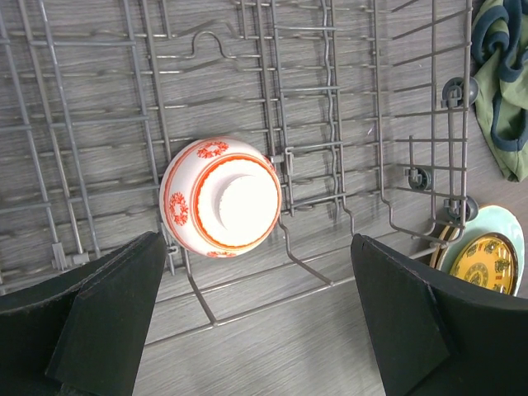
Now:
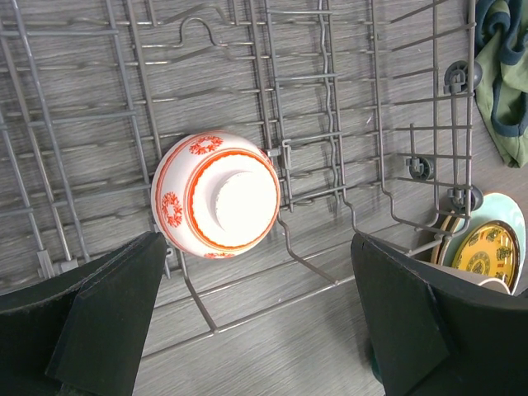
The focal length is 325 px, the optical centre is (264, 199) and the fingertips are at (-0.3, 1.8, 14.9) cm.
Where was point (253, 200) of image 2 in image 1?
[254, 203]
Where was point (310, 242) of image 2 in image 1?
[310, 246]
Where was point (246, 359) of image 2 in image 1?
[244, 358]
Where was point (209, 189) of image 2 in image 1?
[214, 191]
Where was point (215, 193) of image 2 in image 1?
[219, 194]
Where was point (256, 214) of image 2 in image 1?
[258, 215]
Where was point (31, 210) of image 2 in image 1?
[49, 205]
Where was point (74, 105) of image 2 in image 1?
[92, 109]
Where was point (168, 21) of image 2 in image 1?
[182, 34]
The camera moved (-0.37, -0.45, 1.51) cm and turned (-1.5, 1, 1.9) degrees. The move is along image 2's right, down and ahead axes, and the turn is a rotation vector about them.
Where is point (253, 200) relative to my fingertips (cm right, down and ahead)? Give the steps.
Match in image 1: (254, 203)
Lens distortion: small
With the camera's turn undone = (254, 203) rotated by (1.5, -1, -1.9) degrees = (248, 195)
Parallax in x = 248 − 253 = -5 px, too small to triangulate
Depth ≈ 24.1 cm
Right of the camera = (x − centre x) × depth / focal length = (253 − 264) × 24.1 / 325 = -0.8 cm
Down from the camera = (y − centre y) × depth / focal length = (200 − 199) × 24.1 / 325 = 0.1 cm
From the fingertips = (right, down, depth) − fingertips = (-0.8, 0.1, 24.1) − (-0.3, 1.8, 14.9) = (-0.5, -1.7, 9.2) cm
Would closing now pinch that exact spot? no
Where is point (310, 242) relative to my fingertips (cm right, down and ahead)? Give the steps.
Match in image 1: (310, 246)
Lens distortion: small
With the camera's turn undone = (310, 246) rotated by (1.5, -1, -1.9) degrees = (305, 236)
Parallax in y = 236 − 242 = -6 px, too small to triangulate
Depth ≈ 35.4 cm
Right of the camera = (x − centre x) × depth / focal length = (310 − 264) × 35.4 / 325 = 5.0 cm
Down from the camera = (y − centre y) × depth / focal length = (242 − 199) × 35.4 / 325 = 4.7 cm
From the fingertips = (right, down, depth) − fingertips = (5.0, 4.7, 35.4) − (-0.3, 1.8, 14.9) = (5.3, 2.9, 20.5) cm
Would closing now pinch that exact spot? no
